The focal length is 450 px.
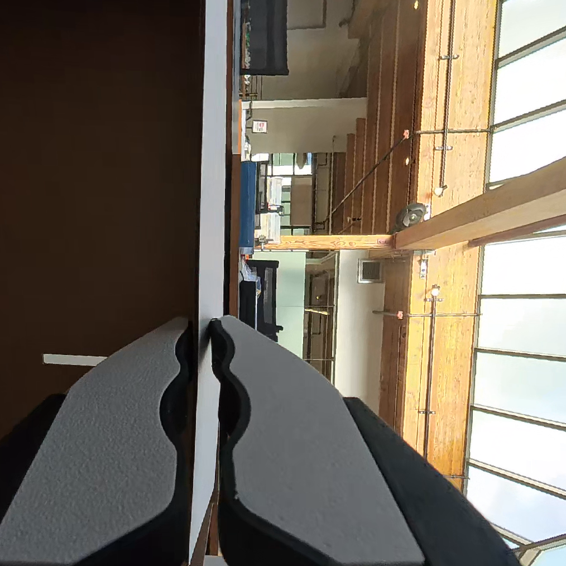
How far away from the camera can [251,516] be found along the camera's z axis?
0.215 ft

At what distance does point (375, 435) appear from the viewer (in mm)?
87

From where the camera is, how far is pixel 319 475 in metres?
0.075

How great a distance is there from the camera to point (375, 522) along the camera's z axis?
6.8 cm

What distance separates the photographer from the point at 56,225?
15.4 centimetres

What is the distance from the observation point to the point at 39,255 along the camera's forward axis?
6.09 inches

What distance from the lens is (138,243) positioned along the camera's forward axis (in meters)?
0.157
